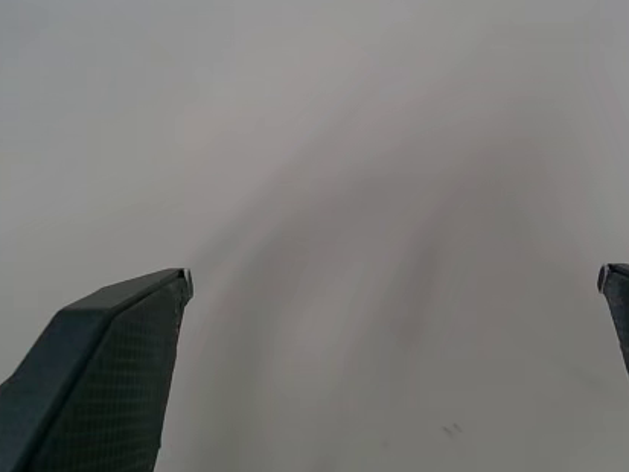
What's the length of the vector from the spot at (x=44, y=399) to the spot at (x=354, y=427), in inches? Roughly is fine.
3in.
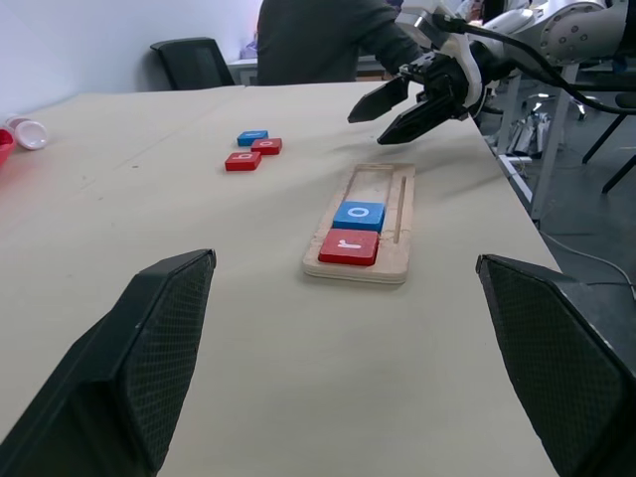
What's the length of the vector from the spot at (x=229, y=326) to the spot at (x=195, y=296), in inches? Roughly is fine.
4in.
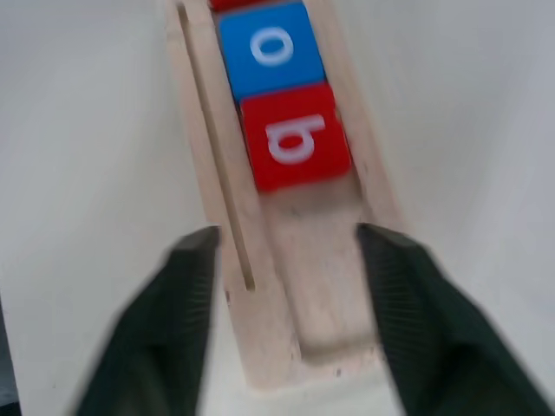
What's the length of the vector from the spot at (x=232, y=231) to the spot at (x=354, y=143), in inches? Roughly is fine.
2in.
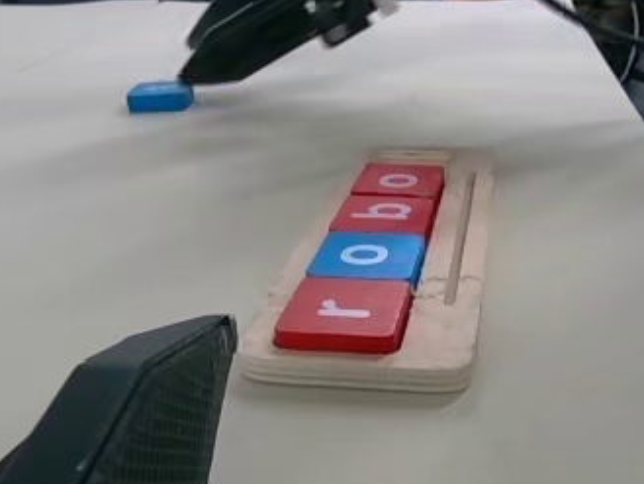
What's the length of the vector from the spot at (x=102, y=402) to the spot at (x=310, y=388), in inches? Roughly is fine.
5in.
